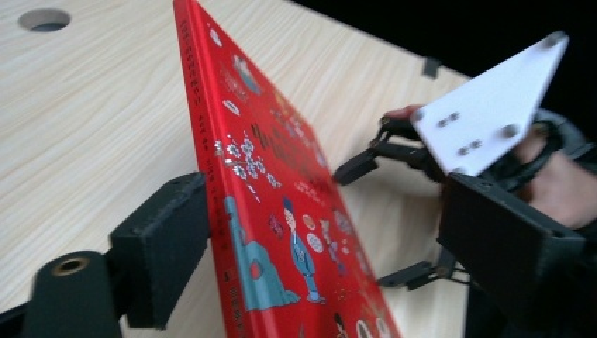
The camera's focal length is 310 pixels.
<question>Compare the spot at (372, 66) with the spot at (51, 244): which one is closer to the camera?</question>
<answer>the spot at (51, 244)</answer>
<question>Distance of the spot at (216, 202) from the lens (cm)? Round it.</question>
<answer>10 centimetres</answer>
<question>What's the length of the vector from the spot at (531, 279) to the spot at (544, 183) (cm)? Round it.</question>
<answer>18 centimetres</answer>
